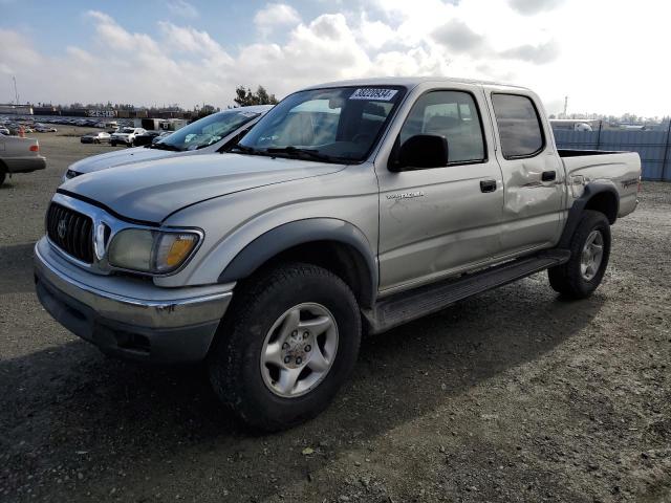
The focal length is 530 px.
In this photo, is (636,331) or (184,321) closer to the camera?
(184,321)

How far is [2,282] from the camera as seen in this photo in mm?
5297

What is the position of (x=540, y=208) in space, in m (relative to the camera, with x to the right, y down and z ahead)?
(1.69, -0.36, 4.36)

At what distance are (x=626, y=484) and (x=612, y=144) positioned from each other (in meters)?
20.2

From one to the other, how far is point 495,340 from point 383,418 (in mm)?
1574

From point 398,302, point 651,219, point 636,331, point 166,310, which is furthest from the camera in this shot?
point 651,219

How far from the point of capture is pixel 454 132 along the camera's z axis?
372 centimetres

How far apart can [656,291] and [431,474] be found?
4.14m

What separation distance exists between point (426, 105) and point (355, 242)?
1.21 metres

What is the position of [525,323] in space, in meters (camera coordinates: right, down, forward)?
(1.65, 0.62, 4.58)

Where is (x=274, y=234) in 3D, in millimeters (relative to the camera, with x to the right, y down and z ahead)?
(-299, -84, 2576)

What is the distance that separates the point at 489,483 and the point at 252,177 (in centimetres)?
190

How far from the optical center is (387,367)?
3656 mm

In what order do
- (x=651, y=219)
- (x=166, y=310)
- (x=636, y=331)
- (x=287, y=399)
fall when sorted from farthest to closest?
(x=651, y=219), (x=636, y=331), (x=287, y=399), (x=166, y=310)

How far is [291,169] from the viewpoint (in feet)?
9.75

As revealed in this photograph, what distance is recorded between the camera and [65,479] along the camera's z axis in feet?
7.98

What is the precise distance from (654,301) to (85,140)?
52124 mm

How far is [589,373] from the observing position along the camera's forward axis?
3.64 metres

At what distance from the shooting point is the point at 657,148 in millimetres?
18406

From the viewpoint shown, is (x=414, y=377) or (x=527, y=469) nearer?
(x=527, y=469)

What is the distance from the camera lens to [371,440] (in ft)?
9.16

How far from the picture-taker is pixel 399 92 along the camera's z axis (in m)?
3.46

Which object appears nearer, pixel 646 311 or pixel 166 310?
pixel 166 310
